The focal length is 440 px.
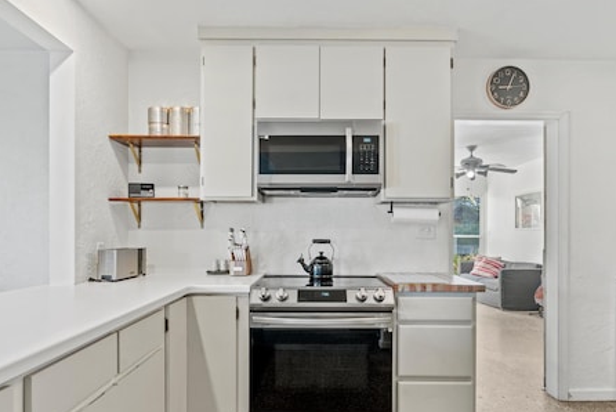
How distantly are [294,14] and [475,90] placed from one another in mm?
1419

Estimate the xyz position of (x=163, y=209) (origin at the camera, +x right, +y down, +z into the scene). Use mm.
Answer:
(-1017, 31, 3117)

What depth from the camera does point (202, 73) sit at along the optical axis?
280 cm

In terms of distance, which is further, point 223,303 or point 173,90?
point 173,90

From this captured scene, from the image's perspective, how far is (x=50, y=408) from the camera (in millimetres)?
1109

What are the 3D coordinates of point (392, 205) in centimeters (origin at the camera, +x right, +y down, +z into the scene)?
(59, 0, 301)

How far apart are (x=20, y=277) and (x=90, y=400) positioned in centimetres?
209

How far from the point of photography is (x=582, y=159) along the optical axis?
315 cm

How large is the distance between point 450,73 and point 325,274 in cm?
148

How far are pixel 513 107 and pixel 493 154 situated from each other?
4133 mm

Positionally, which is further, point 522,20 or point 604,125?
point 604,125

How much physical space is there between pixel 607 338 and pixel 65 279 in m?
3.60

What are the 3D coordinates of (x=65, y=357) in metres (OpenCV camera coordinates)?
(-0.67, 0.42, 1.20)

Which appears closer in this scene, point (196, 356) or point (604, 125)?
point (196, 356)

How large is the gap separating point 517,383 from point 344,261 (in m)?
1.75

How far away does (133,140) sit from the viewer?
2.92m

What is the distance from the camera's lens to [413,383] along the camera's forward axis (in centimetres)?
234

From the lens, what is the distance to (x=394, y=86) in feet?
9.07

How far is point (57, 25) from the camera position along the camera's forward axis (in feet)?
7.58

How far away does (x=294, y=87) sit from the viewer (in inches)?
109

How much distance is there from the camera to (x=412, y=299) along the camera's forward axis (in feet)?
7.78
